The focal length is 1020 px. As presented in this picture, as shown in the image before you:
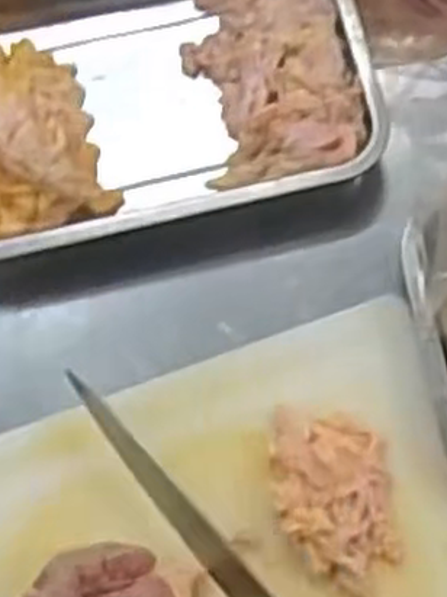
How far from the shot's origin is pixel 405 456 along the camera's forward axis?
62.6cm

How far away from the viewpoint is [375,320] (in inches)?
25.22

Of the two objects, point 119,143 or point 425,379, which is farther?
point 119,143

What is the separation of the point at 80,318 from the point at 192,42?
8.34 inches

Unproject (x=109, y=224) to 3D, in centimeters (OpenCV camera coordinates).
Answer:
(-7.2, -4.8, 66.0)

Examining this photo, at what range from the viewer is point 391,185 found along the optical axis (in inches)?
28.17

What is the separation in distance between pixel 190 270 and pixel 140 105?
0.433 feet

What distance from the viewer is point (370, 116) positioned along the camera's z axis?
2.174 feet

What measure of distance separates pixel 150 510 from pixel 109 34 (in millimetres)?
335

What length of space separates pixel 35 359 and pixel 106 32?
239mm

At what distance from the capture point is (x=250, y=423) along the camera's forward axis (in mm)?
628

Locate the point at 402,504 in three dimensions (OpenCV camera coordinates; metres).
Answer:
(0.108, 0.122, 0.620)

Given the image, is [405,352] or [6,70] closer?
[405,352]

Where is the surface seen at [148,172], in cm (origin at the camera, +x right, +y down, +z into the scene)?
(-5.2, -8.8, 71.4)

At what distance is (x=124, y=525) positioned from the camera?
24.29 inches

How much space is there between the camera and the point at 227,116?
0.71 m

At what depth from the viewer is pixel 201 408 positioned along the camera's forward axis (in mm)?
625

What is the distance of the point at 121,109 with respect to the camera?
0.73m

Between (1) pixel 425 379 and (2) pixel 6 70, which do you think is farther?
(2) pixel 6 70

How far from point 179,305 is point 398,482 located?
0.589 feet

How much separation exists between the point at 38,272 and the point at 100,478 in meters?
0.14
